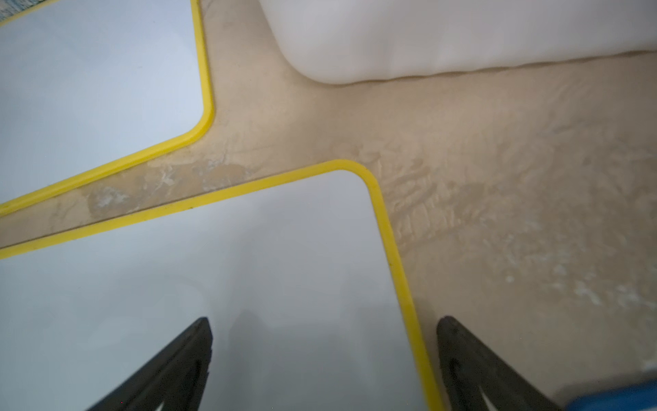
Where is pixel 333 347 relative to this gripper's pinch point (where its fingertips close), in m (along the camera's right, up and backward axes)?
(0.003, -0.010, -0.010)

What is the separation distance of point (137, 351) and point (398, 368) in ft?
0.42

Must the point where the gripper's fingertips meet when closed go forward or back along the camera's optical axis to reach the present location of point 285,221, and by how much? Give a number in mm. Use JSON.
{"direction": "forward", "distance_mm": 32}

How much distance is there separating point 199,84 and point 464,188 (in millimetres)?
183

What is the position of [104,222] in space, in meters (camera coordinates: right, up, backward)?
(-0.137, -0.011, -0.143)

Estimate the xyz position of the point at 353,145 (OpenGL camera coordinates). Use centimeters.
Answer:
(1.7, 3.2, -13.5)

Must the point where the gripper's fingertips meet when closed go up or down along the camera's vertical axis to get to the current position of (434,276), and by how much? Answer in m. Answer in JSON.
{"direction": "up", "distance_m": 0.019}

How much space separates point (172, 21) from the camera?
0.643 ft

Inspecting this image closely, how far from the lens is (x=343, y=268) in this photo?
0.12m

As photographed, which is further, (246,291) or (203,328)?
(246,291)

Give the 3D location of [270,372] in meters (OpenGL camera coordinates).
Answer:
(-0.025, -0.072, -0.105)

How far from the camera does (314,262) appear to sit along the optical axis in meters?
0.12

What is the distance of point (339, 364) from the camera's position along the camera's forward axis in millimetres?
102

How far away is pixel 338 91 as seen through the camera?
14.8 cm

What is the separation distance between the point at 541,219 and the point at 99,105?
0.956 ft

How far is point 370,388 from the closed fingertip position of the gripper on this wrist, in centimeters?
3.0

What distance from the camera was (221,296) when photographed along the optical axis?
11.9 cm

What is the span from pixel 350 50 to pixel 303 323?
0.13 metres

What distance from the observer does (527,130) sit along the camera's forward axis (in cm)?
12.4

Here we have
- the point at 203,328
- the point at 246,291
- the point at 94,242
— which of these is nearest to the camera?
the point at 203,328

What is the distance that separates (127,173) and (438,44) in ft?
0.65

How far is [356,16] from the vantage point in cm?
9.9

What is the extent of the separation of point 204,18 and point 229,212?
16.8cm

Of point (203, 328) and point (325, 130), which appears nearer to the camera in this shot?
point (203, 328)

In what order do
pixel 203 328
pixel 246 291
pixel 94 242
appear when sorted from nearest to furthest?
1. pixel 203 328
2. pixel 246 291
3. pixel 94 242

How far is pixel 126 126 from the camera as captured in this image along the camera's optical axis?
16.3cm
